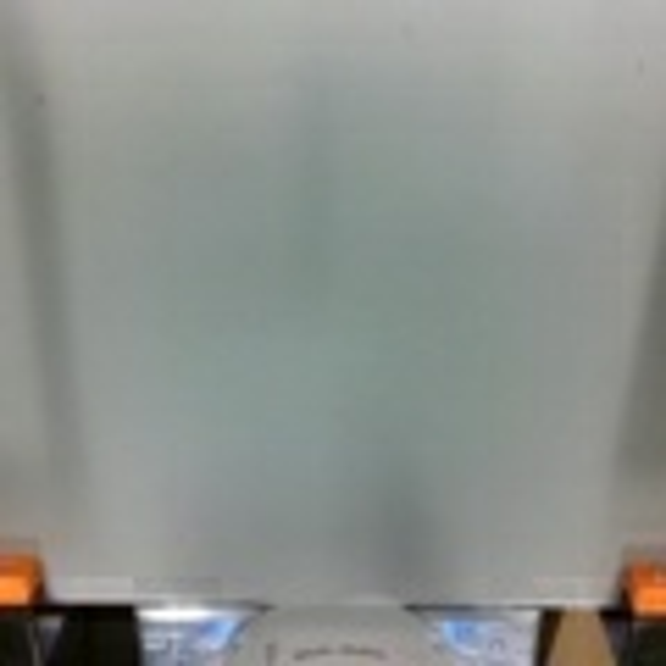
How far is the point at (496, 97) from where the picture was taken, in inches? The z-distance from the camera to the point at (496, 97) is 11 inches.
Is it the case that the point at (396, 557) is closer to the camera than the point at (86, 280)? no
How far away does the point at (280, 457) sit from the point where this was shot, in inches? The distance between the lens and the point at (280, 457) is 14 inches.
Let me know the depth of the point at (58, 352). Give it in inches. The image puts the point at (58, 352) at a depth of 13 inches.
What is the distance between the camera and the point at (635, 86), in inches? The distance from the camera to the point at (635, 86) comes out to 11 inches.
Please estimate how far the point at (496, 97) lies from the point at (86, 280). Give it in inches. The estimated distance from the point at (86, 280) to the point at (496, 97) is 7 inches.
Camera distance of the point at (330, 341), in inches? From where the picture was taken, the point at (330, 341) is about 13 inches away.
